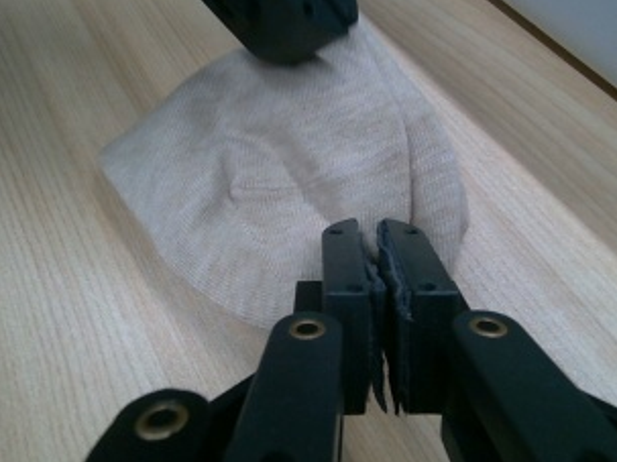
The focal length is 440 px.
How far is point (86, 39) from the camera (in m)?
0.171
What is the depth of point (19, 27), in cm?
17.6
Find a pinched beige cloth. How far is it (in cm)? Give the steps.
Position in the image: (279, 149)
Endpoints: (141, 223), (440, 129)
Size in pixels = sqrt((440 - 141)^2 + (223 - 129)^2) = 313 px
True size ≈ 7.8 cm
Depth = focal length * true size / size in pixels = 440 * 7.8 / 313 = 11.0 cm
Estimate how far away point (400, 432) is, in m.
0.106
